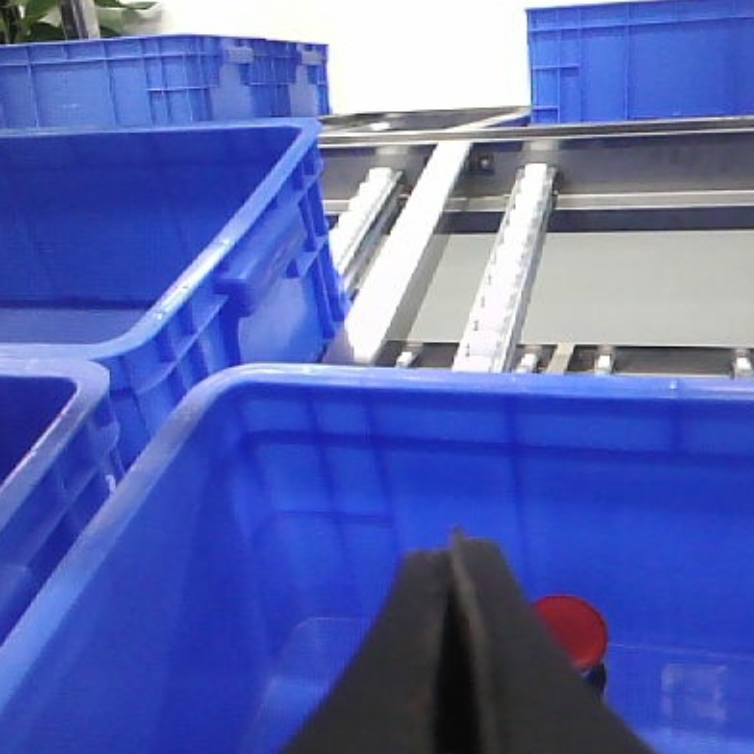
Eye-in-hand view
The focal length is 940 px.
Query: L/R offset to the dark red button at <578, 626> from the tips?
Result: 2.2 in to the right, roughly.
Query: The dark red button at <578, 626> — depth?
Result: 15.7 in from the camera.
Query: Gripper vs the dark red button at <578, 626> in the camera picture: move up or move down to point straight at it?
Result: Down, as the camera sees it.
